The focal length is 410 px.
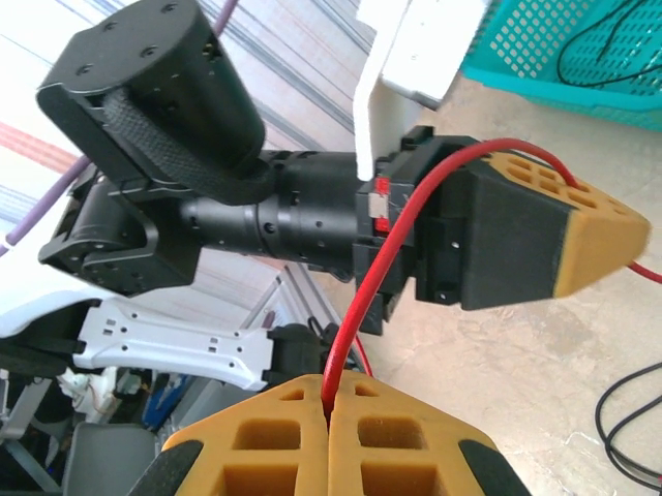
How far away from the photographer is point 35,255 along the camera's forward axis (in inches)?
9.99

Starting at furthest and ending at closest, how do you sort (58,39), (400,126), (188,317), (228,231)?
(188,317)
(58,39)
(228,231)
(400,126)

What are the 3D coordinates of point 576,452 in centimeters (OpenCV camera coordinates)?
(21.1, 17.6, 34.3)

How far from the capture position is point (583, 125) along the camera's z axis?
17.99 inches

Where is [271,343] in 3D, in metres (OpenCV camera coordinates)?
(-0.065, 0.112, 0.466)

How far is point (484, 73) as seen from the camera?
0.45m

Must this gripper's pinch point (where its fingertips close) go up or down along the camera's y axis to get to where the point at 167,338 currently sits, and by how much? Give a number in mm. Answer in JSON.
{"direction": "down", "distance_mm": 63}

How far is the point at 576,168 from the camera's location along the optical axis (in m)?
0.44

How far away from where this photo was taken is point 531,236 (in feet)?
0.46

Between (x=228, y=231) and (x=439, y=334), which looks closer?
(x=228, y=231)

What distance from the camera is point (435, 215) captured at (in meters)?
0.15

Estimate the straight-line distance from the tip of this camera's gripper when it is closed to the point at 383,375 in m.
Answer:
0.46

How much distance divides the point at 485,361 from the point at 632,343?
13.5cm

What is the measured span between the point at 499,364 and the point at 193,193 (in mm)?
370

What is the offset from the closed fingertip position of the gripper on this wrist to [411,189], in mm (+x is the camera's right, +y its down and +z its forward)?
(26, -52, 39)

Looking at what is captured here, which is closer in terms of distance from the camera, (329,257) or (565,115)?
(329,257)

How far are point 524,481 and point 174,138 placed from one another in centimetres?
40.4

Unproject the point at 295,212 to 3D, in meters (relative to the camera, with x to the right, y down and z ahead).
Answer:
(-0.015, -0.015, 0.180)

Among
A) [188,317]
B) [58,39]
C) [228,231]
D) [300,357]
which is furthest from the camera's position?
[188,317]

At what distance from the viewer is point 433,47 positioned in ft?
0.42

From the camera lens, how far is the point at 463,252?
0.15 metres

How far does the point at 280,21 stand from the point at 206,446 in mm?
660

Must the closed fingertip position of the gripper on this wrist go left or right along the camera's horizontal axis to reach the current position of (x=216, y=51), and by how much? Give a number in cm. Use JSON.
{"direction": "left", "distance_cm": 4.1}

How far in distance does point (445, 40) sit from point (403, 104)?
3.9cm

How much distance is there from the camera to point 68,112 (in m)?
0.15

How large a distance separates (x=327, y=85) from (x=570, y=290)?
2.006ft

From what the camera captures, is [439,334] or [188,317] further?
[188,317]
